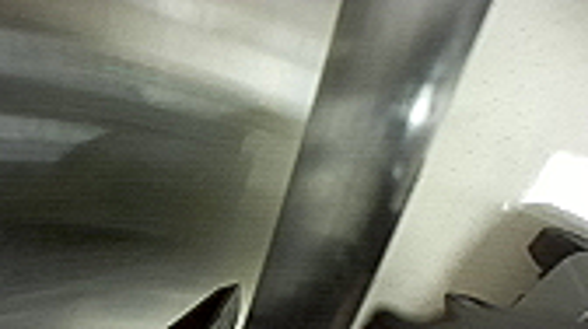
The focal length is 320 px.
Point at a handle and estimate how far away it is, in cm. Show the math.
Pixel: (369, 159)
Edge pixels: (305, 137), (412, 182)
Span in the image = sqrt((412 - 305)**2 + (182 - 137)**2) = 116 px
Actual span ~ 3.6 cm
Distance = focal length * actual span / span in the image = 320 * 3.6 / 116 = 9.9 cm
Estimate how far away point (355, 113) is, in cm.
9.3
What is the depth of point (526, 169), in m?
0.672
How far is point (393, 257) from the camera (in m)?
0.812
